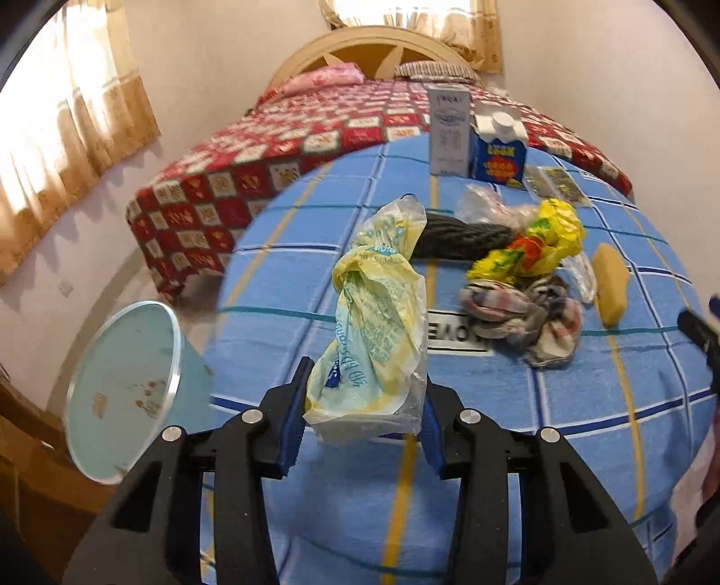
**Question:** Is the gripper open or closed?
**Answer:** Partly open, around a plastic bag

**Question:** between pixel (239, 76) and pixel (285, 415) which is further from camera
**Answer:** pixel (239, 76)

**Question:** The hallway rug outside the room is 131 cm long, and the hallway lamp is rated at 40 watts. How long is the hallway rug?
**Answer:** 131 cm

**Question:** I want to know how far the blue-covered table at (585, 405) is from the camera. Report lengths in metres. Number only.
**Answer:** 0.122

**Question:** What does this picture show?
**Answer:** A black gripper holds a crumpled plastic bag over a blue checked tablecloth with cartons, cloths and wrappers on it, with a light-blue bucket to the left and a bed with a red patterned cover behind.

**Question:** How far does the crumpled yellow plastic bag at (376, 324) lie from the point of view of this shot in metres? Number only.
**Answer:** 0.104

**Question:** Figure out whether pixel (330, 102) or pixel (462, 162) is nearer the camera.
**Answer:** pixel (462, 162)

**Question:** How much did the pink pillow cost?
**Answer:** Can't tell from the photo

